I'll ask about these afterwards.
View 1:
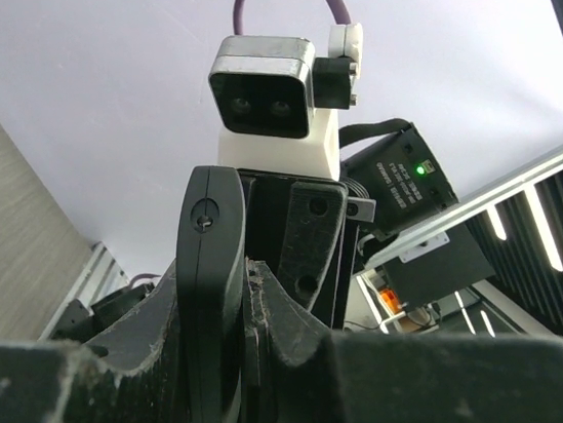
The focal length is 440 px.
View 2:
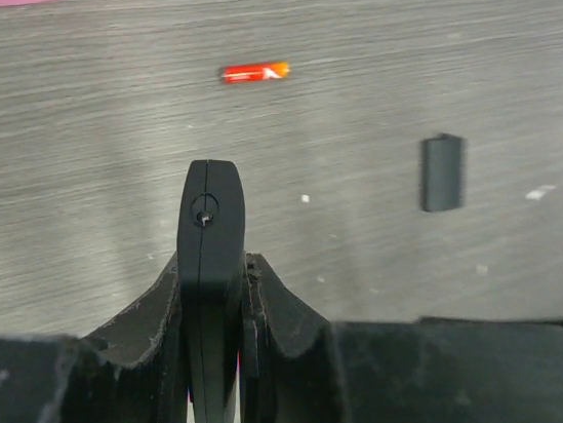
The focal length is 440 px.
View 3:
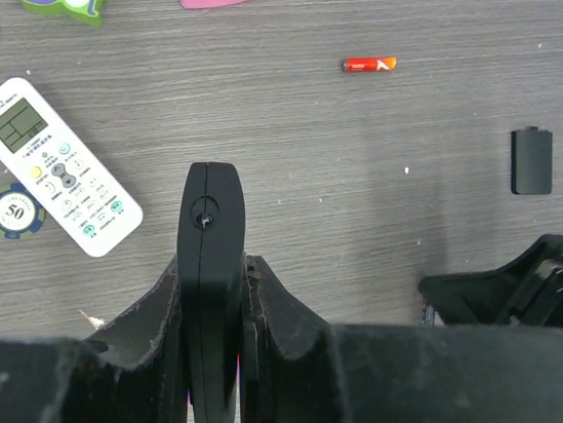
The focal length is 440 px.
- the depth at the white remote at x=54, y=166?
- 0.283 m.
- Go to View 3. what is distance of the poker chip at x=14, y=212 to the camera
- 0.294 m.
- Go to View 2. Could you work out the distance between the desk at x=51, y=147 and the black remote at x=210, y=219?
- 0.192 m.
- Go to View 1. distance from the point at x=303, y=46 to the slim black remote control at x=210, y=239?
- 0.122 m.
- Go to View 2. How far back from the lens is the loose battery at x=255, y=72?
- 0.277 m.
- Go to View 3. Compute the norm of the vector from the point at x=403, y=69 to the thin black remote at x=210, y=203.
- 0.335 m.
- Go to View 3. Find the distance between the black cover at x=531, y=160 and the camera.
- 0.418 m.
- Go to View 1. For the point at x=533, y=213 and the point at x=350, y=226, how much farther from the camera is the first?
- 3.764 m.
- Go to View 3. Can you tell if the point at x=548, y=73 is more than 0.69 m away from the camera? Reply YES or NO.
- NO.
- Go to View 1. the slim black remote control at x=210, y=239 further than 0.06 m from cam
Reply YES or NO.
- YES.
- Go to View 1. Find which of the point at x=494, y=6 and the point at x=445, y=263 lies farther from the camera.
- The point at x=445, y=263.
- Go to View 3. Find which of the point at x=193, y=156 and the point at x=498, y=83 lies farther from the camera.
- The point at x=498, y=83.
